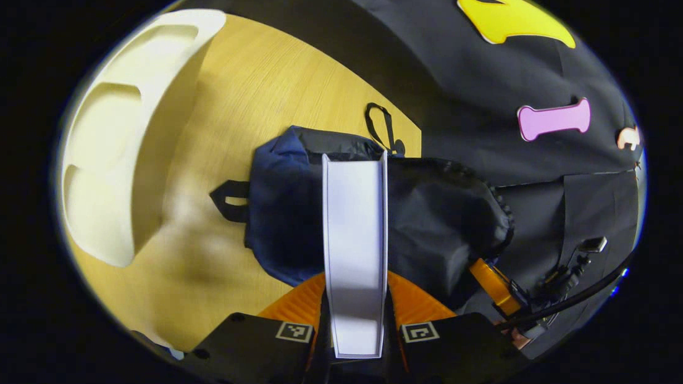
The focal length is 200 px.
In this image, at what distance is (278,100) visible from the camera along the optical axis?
285 millimetres

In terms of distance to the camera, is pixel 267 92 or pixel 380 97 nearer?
pixel 267 92

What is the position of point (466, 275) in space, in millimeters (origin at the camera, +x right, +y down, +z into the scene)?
(154, 120, 189)

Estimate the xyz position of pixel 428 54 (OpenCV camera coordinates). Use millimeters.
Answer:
(166, -322, 275)

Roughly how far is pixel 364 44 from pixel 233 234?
1.512 ft

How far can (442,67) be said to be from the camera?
298 mm

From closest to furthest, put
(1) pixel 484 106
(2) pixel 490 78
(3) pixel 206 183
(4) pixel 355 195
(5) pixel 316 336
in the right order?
(5) pixel 316 336, (4) pixel 355 195, (3) pixel 206 183, (2) pixel 490 78, (1) pixel 484 106

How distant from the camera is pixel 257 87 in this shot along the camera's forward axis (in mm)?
257

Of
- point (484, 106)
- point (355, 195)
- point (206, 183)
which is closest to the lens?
point (355, 195)

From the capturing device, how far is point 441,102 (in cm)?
41.9

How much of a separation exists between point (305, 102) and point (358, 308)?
35.5 cm

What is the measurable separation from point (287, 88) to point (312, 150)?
0.150m

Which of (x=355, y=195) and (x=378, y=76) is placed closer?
(x=355, y=195)

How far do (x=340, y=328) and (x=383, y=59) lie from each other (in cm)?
50.2

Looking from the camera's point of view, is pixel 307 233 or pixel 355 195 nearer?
pixel 355 195

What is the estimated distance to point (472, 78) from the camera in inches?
11.37

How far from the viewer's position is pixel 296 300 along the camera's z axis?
95 mm

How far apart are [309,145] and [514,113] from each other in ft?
1.716

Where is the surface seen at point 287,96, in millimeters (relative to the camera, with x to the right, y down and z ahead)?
(-99, -189, 296)

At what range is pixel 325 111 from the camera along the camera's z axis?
1.152ft

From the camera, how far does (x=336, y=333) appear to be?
10.7 cm

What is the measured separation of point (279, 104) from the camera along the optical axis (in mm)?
287

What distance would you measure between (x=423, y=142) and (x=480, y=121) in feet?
0.765
